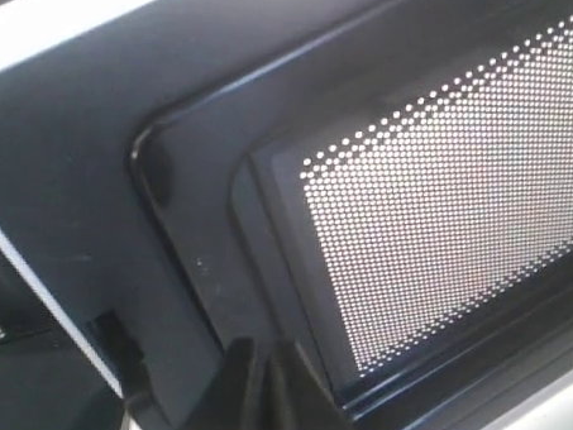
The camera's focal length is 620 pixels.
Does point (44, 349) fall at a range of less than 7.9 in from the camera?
no
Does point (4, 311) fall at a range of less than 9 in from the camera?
no
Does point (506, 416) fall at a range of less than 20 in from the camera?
yes
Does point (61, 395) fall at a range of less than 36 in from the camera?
yes
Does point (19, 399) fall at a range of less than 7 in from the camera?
no
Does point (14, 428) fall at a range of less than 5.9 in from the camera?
no
